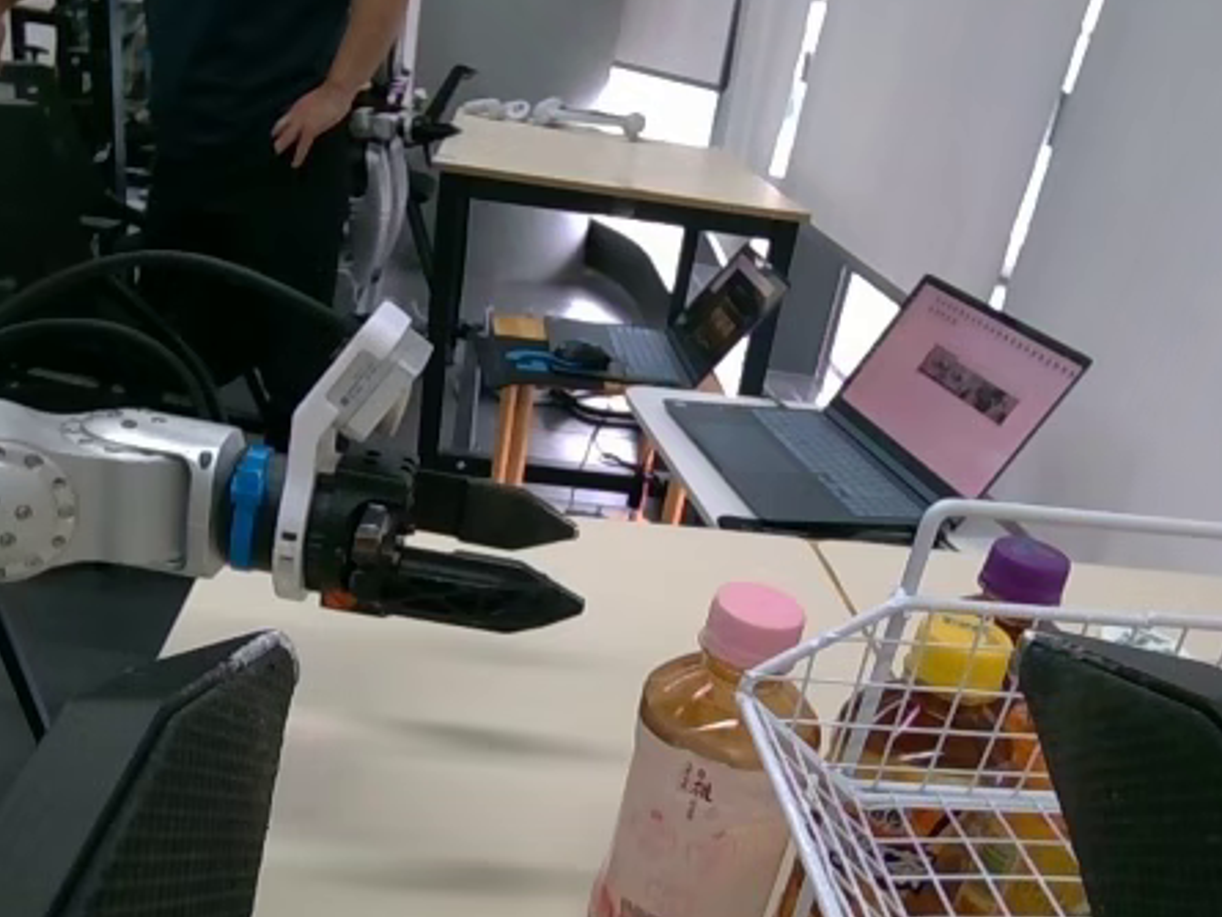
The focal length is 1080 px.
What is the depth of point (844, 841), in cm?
23.6
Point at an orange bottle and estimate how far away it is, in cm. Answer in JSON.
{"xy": [701, 836], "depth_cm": 34.2}
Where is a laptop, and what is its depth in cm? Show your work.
Position in the image: (957, 382)
Endpoints: (736, 492), (1049, 340)
Size in the image = √((1049 - 736)² + (492 - 340)²) = 348 px
True size ≈ 38.5 cm
Depth = focal length × true size / size in the image = 1080 × 38.5 / 348 = 119.5 cm
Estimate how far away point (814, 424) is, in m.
1.343
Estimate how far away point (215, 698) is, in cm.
8.2
